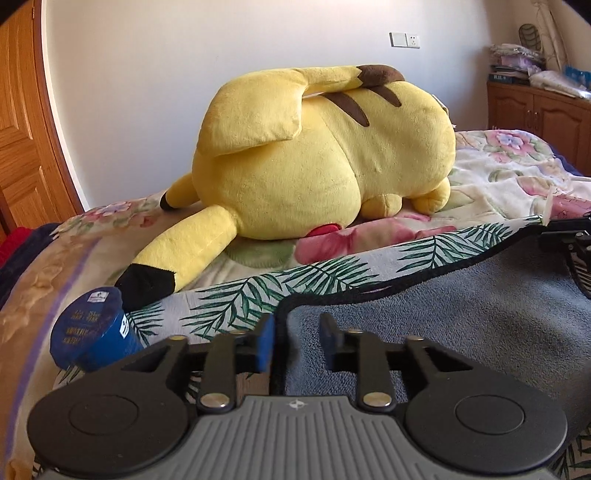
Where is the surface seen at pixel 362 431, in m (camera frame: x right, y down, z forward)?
(0.014, 0.038, 0.049)

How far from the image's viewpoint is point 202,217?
28.0 cm

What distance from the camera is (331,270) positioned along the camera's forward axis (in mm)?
245

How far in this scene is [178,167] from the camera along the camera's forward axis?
1.225 meters

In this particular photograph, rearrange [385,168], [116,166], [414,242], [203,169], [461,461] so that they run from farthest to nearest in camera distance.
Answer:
[116,166] → [385,168] → [203,169] → [414,242] → [461,461]

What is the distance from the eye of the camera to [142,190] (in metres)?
1.254

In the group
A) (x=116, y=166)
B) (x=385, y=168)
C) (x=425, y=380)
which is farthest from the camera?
(x=116, y=166)

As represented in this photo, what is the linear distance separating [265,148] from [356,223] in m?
0.155

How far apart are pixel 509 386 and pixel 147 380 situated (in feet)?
0.335

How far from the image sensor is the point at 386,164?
0.319 metres

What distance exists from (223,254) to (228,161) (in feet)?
0.351

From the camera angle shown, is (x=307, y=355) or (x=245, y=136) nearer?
(x=307, y=355)

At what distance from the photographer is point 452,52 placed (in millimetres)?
1004

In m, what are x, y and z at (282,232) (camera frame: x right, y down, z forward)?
(-0.018, -0.027, 0.309)

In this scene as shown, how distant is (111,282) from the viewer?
303 millimetres

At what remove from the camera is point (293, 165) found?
0.285m

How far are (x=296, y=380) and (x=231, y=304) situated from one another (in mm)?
105

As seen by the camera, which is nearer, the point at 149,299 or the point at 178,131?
the point at 149,299

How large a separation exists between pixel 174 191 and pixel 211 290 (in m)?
0.281

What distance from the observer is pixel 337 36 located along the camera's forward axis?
96.5 centimetres

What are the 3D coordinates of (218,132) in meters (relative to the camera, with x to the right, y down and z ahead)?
(-0.080, -0.123, 0.246)

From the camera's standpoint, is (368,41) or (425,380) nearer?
(425,380)

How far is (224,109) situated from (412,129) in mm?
228
